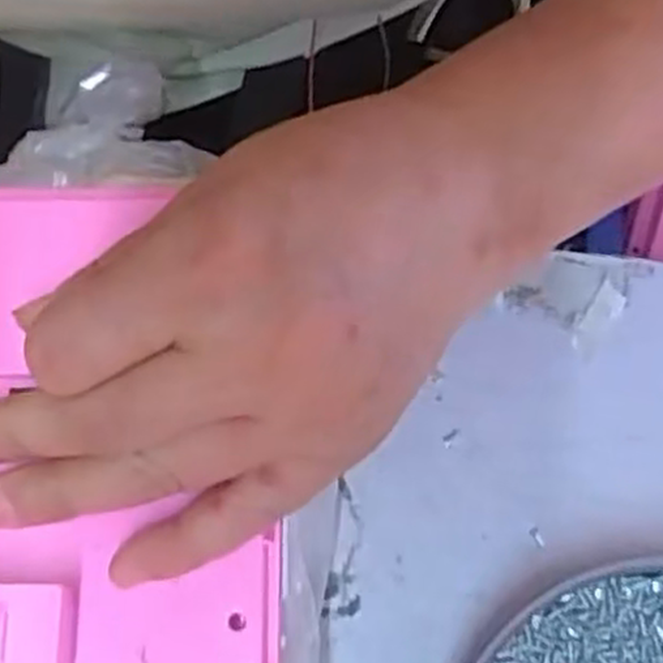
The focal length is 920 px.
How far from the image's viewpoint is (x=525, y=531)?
0.962 ft

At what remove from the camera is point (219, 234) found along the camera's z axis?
0.19 meters

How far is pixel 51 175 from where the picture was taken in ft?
0.93

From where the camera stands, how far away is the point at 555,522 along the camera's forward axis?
29.4 centimetres

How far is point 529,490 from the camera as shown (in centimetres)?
29.8

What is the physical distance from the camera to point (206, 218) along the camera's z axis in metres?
0.20

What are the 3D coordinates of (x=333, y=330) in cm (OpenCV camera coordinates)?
(0.0, 0.0, 19.8)

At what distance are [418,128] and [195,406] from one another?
0.09m

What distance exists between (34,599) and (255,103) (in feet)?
0.75

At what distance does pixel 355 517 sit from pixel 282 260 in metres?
0.12

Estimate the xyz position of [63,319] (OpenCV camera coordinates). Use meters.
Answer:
(-0.059, -0.002, 0.196)

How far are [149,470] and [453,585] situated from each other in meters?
0.12

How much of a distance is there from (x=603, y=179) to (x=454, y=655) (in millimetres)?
147

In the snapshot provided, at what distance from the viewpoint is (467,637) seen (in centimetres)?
28.2

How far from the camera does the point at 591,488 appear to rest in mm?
299

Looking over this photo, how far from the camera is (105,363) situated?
0.642 ft

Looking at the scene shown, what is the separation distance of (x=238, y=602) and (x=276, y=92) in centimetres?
22.2

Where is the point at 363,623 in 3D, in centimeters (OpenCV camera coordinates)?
(1.0, 9.1, 28.2)
